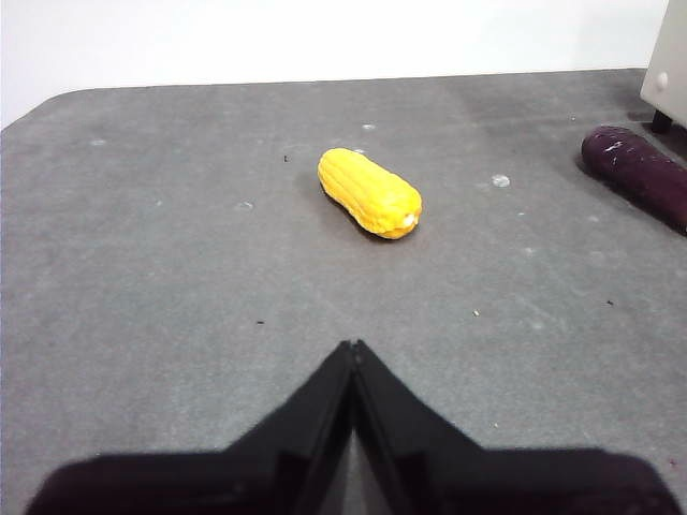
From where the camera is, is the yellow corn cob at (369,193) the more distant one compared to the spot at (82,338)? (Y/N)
Y
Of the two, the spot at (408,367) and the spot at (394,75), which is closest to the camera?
spot at (408,367)
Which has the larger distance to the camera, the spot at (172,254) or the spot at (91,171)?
spot at (91,171)
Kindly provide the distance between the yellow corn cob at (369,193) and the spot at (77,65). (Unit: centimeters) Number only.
56.5
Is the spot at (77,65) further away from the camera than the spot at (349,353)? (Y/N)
Y
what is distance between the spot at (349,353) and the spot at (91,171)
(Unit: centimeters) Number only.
45.4
